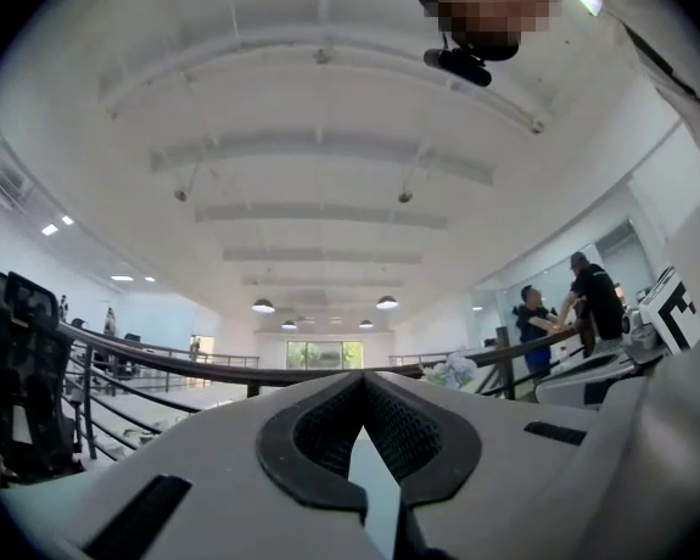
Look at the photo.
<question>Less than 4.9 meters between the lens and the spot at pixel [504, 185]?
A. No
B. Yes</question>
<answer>B. Yes</answer>
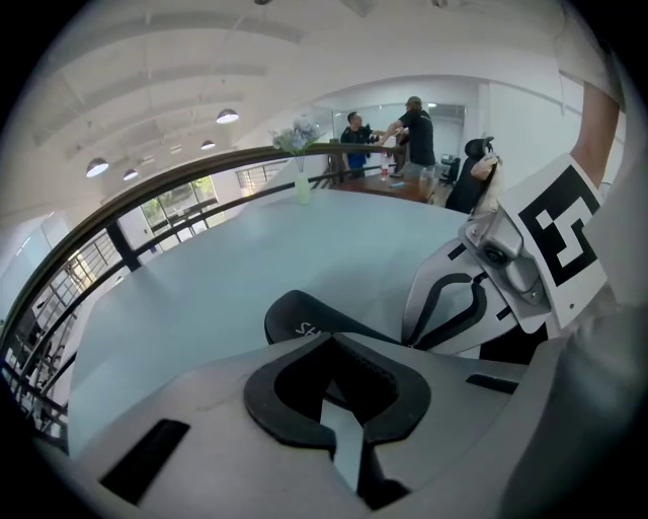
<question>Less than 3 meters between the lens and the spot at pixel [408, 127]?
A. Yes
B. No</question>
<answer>A. Yes</answer>
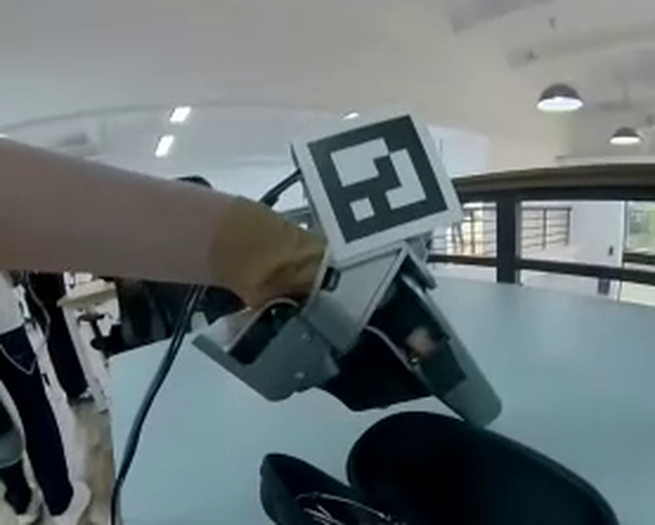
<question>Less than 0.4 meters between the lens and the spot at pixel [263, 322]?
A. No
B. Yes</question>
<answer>B. Yes</answer>
